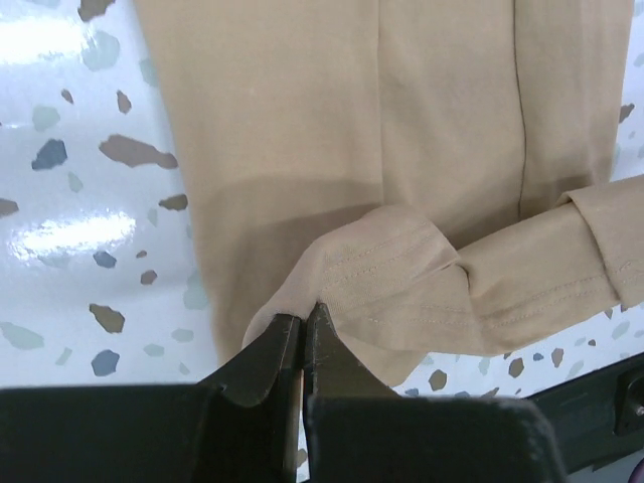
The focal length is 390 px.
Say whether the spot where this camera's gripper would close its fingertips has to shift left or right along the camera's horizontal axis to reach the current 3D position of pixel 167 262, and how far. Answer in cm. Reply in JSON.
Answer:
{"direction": "left", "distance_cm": 7.0}

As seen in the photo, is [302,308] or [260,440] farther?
[302,308]

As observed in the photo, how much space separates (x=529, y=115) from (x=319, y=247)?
0.156 meters

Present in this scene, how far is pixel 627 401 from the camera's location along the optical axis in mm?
349

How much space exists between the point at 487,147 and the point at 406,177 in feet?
0.174

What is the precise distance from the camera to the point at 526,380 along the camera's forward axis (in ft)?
1.016

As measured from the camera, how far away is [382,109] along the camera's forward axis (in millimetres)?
196

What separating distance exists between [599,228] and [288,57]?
0.550ft

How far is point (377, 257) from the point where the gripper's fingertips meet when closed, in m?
0.040

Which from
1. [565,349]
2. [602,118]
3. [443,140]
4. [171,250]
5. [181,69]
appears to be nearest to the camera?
[181,69]

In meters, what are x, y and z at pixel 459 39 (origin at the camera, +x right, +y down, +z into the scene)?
(0.066, -0.103, 0.196)

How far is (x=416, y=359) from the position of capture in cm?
21.1

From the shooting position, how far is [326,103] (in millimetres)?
187

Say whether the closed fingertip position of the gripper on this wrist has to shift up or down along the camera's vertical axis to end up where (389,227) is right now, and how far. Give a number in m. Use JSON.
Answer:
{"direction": "up", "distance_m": 0.032}

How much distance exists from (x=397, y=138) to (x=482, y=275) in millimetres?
82

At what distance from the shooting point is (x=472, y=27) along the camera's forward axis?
0.196 m

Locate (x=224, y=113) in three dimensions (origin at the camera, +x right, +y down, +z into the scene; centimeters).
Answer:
(-4.6, -5.9, 17.4)

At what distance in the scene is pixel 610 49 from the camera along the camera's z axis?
0.226 m

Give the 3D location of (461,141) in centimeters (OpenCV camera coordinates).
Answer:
(7.4, -5.7, 21.6)

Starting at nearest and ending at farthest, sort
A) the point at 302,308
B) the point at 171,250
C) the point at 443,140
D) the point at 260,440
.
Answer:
the point at 260,440 < the point at 302,308 < the point at 171,250 < the point at 443,140

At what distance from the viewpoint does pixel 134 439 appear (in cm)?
3.1

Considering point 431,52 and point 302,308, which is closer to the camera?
point 302,308

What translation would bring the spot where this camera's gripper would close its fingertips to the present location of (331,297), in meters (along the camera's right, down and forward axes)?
(0.009, -0.003, 0.009)

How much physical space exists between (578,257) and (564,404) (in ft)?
0.675

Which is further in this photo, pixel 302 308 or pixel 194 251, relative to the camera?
pixel 194 251

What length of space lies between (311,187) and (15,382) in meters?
0.171

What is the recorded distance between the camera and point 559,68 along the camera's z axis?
0.218m
